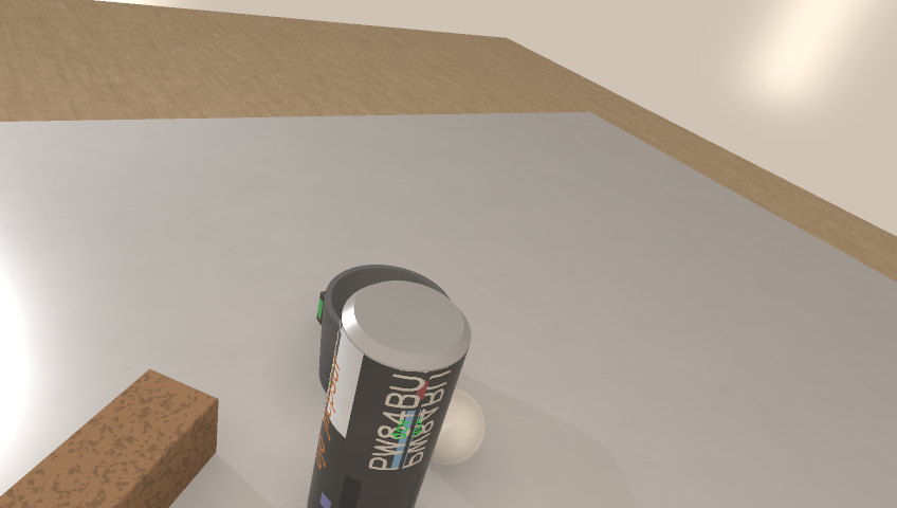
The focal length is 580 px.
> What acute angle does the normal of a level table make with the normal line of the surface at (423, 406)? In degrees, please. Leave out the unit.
90
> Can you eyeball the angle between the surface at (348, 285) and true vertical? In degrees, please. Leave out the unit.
2
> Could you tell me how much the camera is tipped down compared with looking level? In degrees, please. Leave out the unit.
31
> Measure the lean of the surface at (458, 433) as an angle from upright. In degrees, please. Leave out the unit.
39
